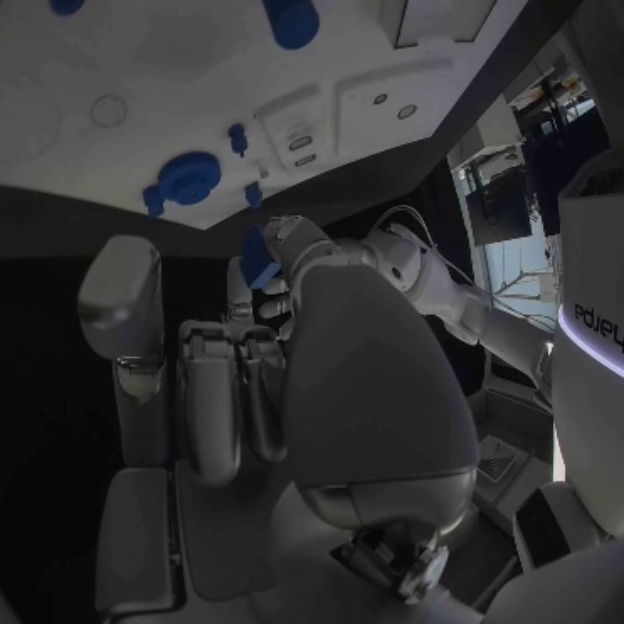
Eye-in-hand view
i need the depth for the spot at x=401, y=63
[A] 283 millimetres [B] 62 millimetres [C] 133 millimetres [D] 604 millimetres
C
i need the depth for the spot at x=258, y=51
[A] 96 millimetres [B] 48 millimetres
A
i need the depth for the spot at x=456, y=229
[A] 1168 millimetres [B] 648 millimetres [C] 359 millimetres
A
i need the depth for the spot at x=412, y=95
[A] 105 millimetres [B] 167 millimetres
B
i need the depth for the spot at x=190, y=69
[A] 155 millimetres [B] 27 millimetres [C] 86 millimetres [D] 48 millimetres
C
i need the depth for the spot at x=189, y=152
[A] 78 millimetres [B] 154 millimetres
B
